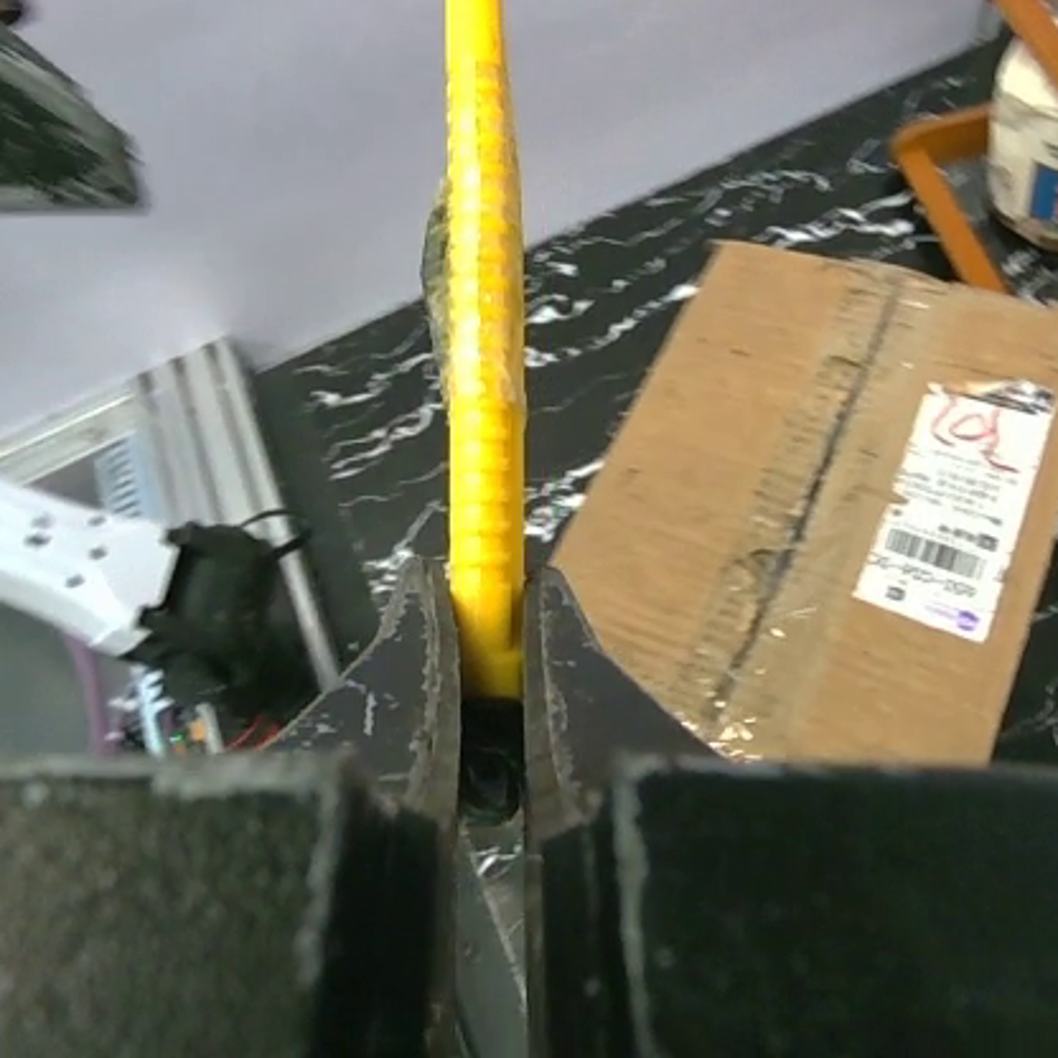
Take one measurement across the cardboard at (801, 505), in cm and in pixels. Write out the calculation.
Real size ≈ 18.6 cm
Edge pixels: (609, 455), (1044, 570)
Apparent size = sqrt((1044 - 609)^2 + (570 - 455)^2) = 450 px
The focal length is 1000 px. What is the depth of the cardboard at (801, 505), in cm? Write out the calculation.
Depth = focal length * real size / apparent size = 1000 * 18.6 / 450 = 41.3 cm
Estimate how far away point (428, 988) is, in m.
0.074
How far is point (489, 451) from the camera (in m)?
0.122
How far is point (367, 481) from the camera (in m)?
0.721
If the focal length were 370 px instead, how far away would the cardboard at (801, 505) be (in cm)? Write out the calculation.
Depth = focal length * real size / apparent size = 370 * 18.6 / 450 = 15.3 cm
